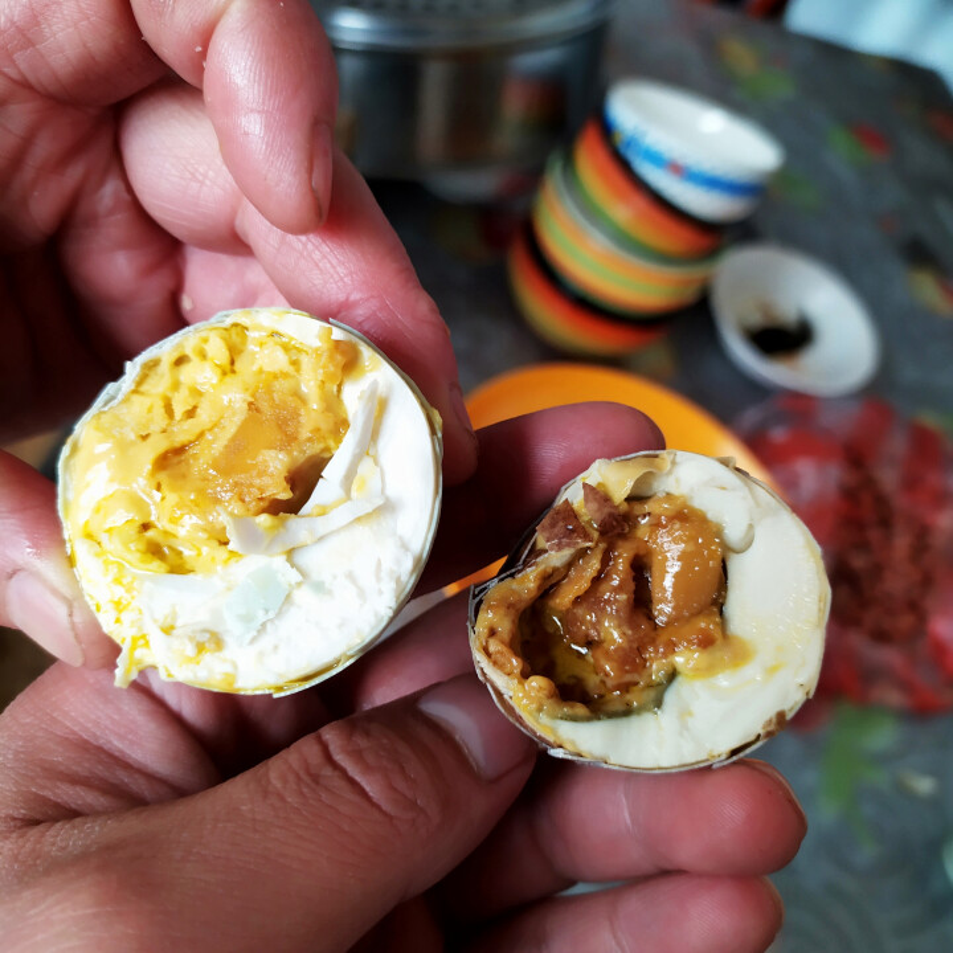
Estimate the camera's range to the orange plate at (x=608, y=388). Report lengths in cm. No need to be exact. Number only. 59
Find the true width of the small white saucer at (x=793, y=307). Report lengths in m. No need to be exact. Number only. 0.08
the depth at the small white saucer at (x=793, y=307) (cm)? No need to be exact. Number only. 66
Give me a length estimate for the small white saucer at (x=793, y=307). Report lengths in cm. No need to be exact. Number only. 11
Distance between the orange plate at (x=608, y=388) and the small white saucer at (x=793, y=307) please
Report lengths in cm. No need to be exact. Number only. 15
